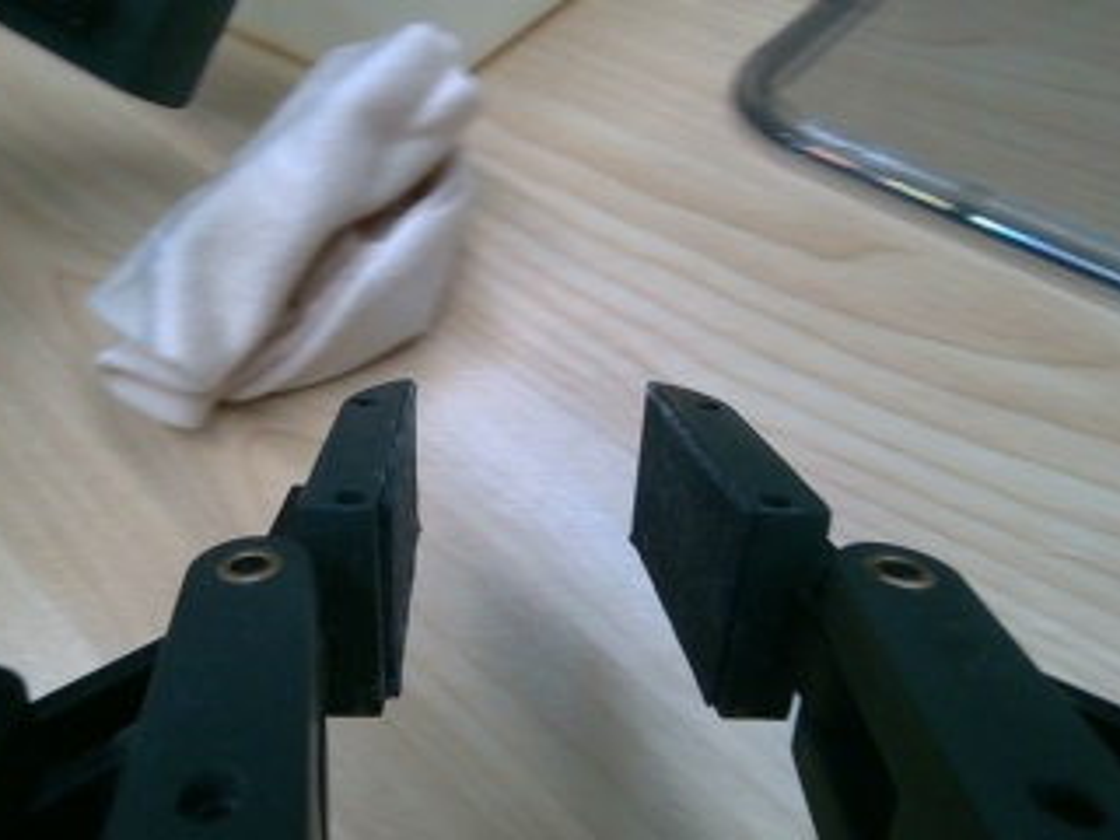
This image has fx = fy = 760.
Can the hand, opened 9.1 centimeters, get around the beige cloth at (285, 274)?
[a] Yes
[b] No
a
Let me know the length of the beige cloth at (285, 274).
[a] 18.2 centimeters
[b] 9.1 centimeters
b
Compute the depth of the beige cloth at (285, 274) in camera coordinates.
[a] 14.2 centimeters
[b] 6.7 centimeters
a
